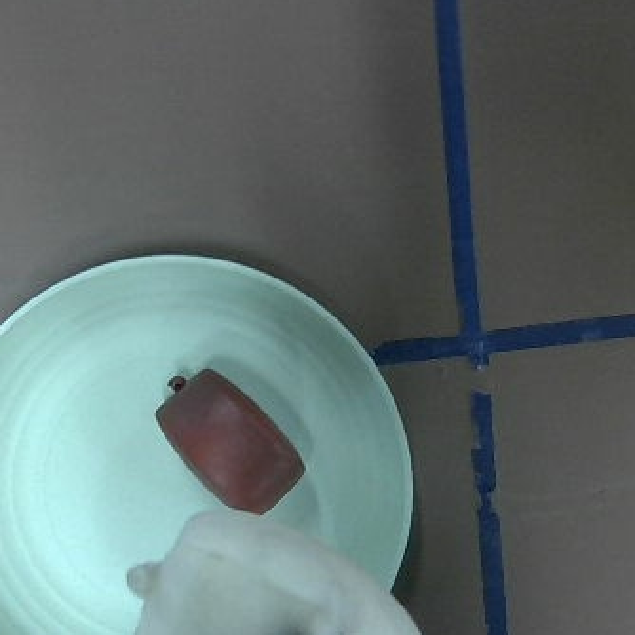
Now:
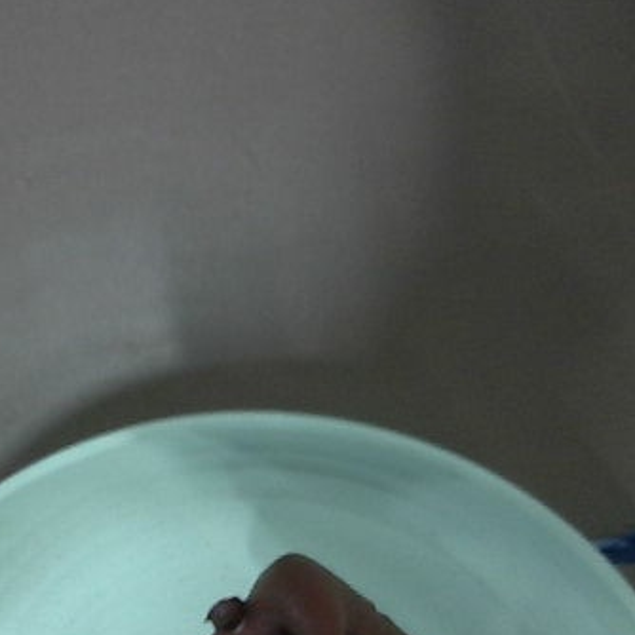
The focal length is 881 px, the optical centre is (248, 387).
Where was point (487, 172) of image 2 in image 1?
[302, 152]
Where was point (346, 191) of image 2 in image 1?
[232, 158]
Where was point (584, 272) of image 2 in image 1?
[350, 206]
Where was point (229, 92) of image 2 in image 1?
[174, 105]
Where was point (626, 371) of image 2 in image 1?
[372, 258]
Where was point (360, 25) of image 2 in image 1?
[240, 77]
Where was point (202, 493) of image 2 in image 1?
[151, 313]
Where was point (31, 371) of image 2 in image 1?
[59, 247]
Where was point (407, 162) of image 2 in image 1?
[262, 145]
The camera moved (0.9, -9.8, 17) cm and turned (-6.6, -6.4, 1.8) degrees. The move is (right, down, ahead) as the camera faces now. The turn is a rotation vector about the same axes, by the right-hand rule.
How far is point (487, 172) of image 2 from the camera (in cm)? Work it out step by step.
In image 1: (302, 152)
Lens distortion: small
With the camera's turn undone = (302, 152) rotated by (6.6, 6.4, -1.8) degrees = (397, 32)
Parallax in y = 32 − 172 = -140 px
Pixels from centre = 32 − 387 = -355 px
Depth = (focal length × move down − pixels from centre × move ahead) ÷ parallax = (881 × (-9.8) − (-355) × 17) ÷ (-140) = (-8633.8 − (-6035)) ÷ (-140) = -2598.8 ÷ (-140) = 18.6 cm
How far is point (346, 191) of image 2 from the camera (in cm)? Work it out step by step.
In image 1: (232, 158)
Lens distortion: small
With the camera's turn undone = (232, 158) rotated by (6.6, 6.4, -1.8) degrees = (323, 44)
Parallax in y = 44 − 191 = -147 px
Pixels from centre = 44 − 387 = -343 px
Depth = (focal length × move down − pixels from centre × move ahead) ÷ parallax = (881 × (-9.8) − (-343) × 17) ÷ (-147) = (-8633.8 − (-5831)) ÷ (-147) = -2802.8 ÷ (-147) = 19.1 cm
